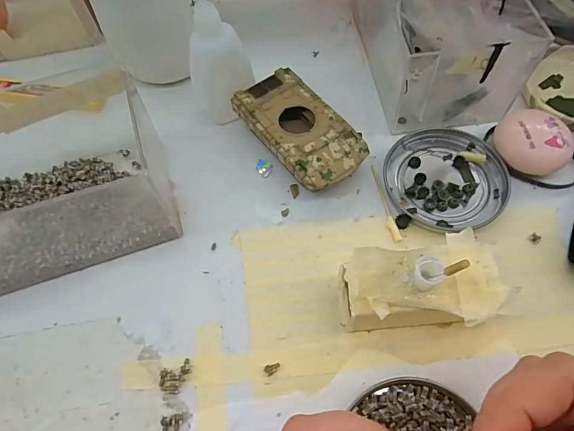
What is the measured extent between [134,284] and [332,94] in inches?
7.84

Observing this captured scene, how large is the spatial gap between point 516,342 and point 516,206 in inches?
3.52

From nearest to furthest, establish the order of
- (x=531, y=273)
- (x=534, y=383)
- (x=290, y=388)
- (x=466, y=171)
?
(x=534, y=383)
(x=290, y=388)
(x=531, y=273)
(x=466, y=171)

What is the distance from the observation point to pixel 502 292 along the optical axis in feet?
0.664

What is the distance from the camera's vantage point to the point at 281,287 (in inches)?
9.68

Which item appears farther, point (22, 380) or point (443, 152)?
point (443, 152)

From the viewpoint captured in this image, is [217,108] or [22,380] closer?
[22,380]

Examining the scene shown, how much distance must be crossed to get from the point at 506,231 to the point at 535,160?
5.0cm

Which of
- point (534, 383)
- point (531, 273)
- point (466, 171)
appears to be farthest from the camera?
point (466, 171)

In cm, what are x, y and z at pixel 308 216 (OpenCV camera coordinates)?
(1.5, 0.1, 26.8)

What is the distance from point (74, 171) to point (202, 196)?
3.52 inches

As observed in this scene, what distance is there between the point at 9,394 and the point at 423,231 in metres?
0.251

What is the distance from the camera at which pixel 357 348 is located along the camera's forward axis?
0.226 meters

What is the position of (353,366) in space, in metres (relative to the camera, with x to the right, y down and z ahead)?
(0.036, 0.081, 0.220)

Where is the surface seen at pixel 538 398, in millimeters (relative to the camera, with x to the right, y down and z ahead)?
(85, 62, 135)

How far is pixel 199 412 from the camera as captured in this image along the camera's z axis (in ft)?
0.710

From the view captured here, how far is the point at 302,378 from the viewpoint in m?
0.221

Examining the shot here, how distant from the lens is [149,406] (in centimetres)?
22.0

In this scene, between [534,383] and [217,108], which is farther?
[217,108]

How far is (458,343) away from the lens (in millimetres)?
223

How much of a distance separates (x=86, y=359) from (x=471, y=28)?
0.340m

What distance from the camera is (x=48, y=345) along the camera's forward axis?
240mm

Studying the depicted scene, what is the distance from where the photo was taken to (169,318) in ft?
0.798
